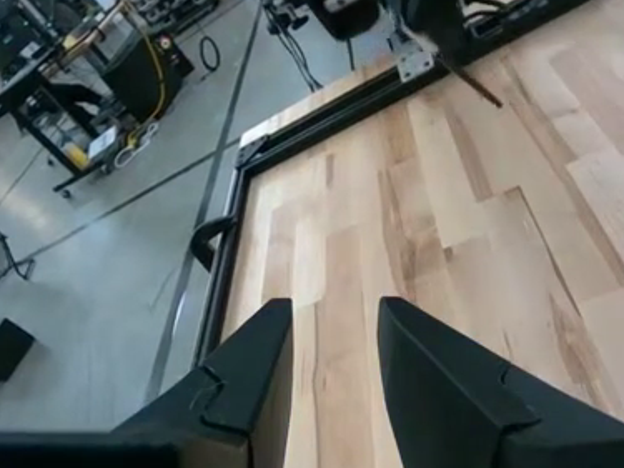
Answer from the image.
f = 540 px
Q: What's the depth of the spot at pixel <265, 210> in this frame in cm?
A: approx. 78.0 cm
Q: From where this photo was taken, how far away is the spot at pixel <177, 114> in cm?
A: approx. 460.5 cm
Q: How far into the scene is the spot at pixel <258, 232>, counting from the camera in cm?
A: approx. 74.8 cm
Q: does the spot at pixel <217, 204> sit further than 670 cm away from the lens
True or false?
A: false
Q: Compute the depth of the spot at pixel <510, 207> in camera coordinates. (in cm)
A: approx. 52.4 cm
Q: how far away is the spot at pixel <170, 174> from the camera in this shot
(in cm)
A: approx. 370.3 cm
